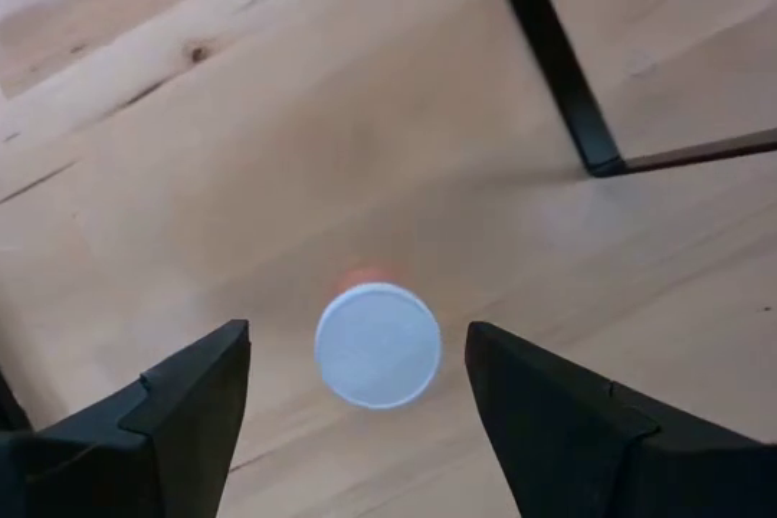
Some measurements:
The white cap sits 0.014 meters from the gripper's fingertips.
